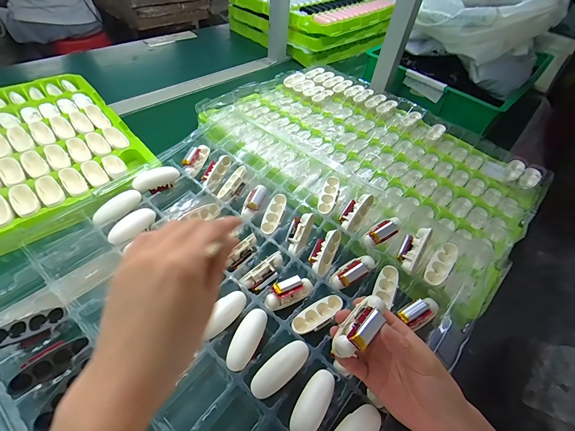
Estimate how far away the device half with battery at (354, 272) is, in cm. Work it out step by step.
Edges: (331, 285), (373, 258)
True span ~ 6.2 cm
Apparent span = sqrt((373 - 331)**2 + (285 - 258)**2) = 50 px
Focal length ~ 280 px
Depth = focal length * true span / apparent span = 280 * 6.2 / 50 = 34.7 cm
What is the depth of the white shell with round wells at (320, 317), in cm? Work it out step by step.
Edges: (293, 331), (341, 299)
True span ~ 6.7 cm
Apparent span = sqrt((341 - 293)**2 + (331 - 299)**2) = 58 px
Depth = focal length * true span / apparent span = 280 * 6.7 / 58 = 32.3 cm
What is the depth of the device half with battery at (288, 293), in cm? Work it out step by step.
Edges: (264, 302), (312, 284)
True span ~ 6.3 cm
Apparent span = sqrt((312 - 264)**2 + (302 - 284)**2) = 51 px
Depth = focal length * true span / apparent span = 280 * 6.3 / 51 = 34.6 cm
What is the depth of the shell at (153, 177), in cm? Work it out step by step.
Edges: (132, 186), (179, 171)
True span ~ 7.4 cm
Apparent span = sqrt((179 - 132)**2 + (186 - 171)**2) = 49 px
Depth = focal length * true span / apparent span = 280 * 7.4 / 49 = 42.3 cm
